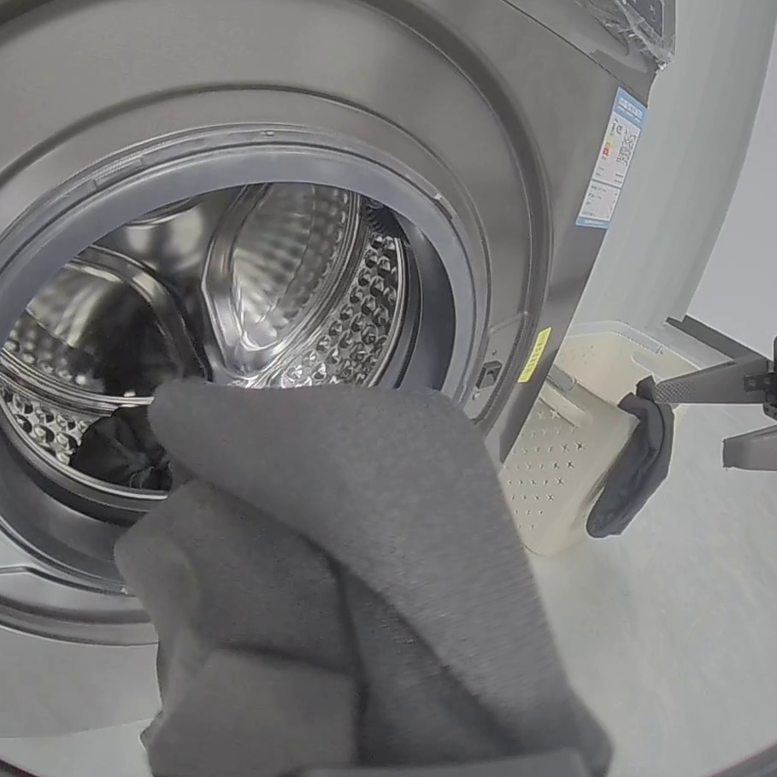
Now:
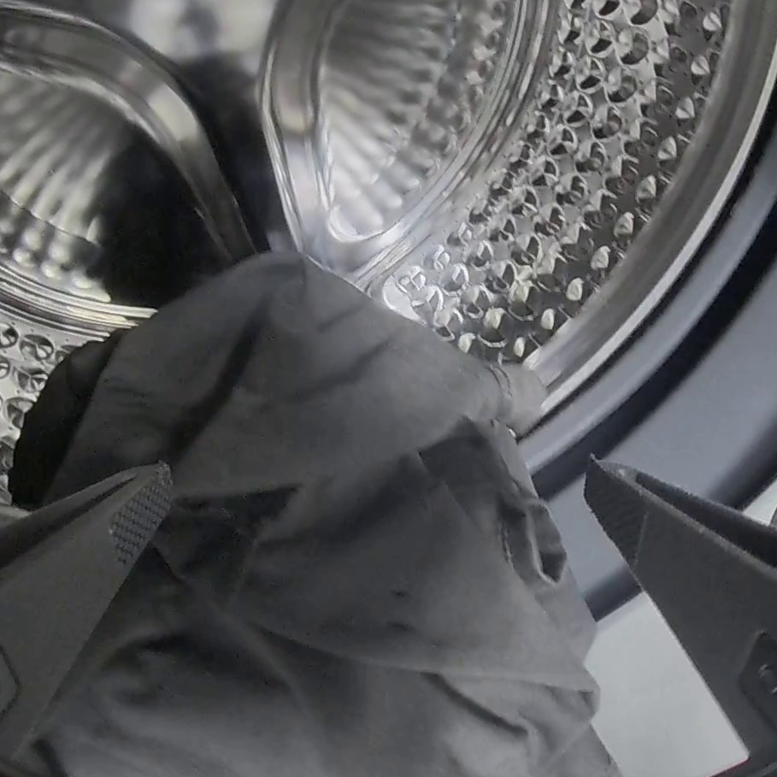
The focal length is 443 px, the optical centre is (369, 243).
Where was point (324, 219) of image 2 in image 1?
[239, 338]
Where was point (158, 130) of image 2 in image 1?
[141, 289]
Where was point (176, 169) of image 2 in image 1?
[149, 306]
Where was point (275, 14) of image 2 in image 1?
[211, 233]
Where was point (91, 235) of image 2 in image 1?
[96, 351]
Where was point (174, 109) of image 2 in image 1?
[155, 285]
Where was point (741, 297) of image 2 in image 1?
[397, 376]
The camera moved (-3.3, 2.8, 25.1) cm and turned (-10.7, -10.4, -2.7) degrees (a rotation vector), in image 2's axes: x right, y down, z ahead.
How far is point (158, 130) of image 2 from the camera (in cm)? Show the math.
In image 1: (141, 289)
Lens distortion: too large to triangulate
Depth by eye ≈ 25.7 cm
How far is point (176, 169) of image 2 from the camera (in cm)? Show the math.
In image 1: (149, 306)
Lens distortion: too large to triangulate
Depth by eye ≈ 27.8 cm
